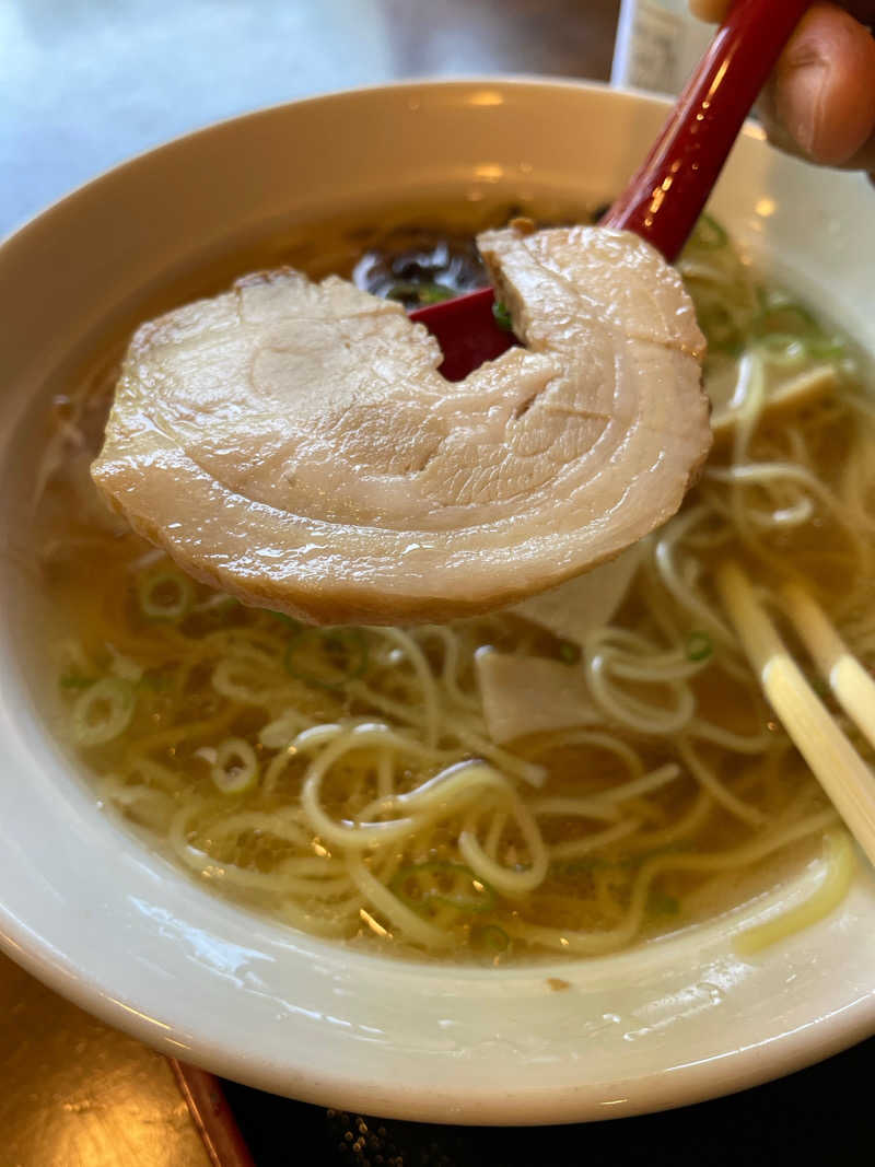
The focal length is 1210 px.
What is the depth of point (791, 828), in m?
0.213
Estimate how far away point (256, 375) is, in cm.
19.9
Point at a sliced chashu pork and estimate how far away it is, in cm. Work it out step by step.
Position in the image: (400, 447)
Opposite edges: (97, 480), (703, 396)
Size in the image = sqrt((703 - 97)^2 + (480 - 396)^2) = 612 px
True size: about 9.8 cm
Distance = focal length * true size / size in the image = 1210 * 9.8 / 612 = 19.4 cm
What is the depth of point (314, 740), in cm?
22.2
